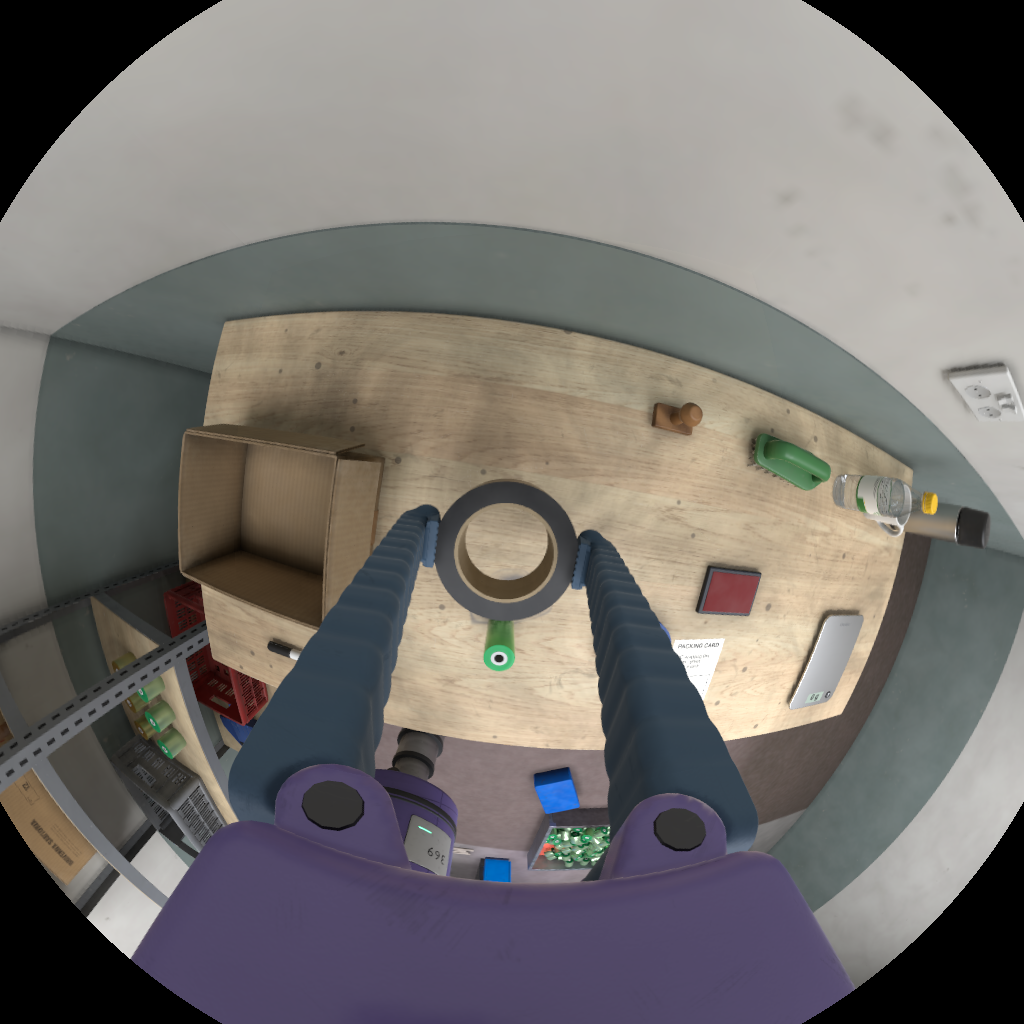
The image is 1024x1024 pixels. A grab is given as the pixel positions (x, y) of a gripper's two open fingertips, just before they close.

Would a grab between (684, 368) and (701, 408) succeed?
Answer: No

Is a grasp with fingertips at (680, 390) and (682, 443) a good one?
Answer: Yes

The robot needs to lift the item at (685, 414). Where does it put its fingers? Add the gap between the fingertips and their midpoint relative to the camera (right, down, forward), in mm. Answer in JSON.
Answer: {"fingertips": [[676, 398], [687, 436]], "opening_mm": 50, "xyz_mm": [214, -119, 399]}

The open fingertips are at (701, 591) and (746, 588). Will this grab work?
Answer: No

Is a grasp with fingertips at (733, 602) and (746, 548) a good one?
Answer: No

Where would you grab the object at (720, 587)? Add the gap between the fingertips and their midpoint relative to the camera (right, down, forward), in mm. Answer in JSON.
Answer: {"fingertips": [[721, 617], [736, 563]], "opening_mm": 90, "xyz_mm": [340, 123, 473]}

